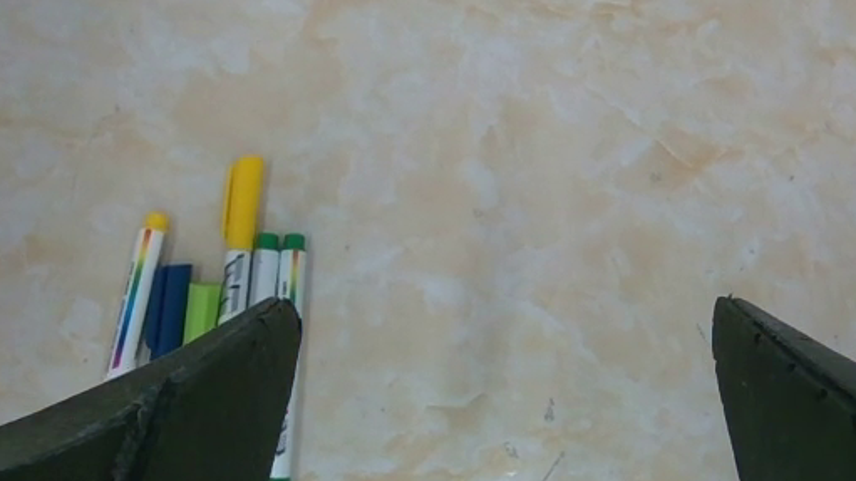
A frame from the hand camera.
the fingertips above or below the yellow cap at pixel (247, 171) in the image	below
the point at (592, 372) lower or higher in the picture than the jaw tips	lower
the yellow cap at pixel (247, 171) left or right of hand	left
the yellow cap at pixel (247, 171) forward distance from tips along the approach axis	13.6 cm
